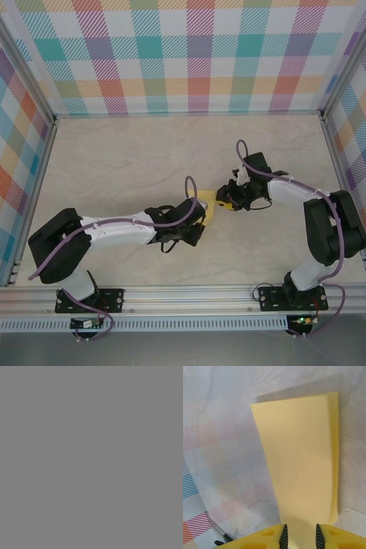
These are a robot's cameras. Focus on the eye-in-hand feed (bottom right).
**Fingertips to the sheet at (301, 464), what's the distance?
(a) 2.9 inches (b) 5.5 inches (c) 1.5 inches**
(a)

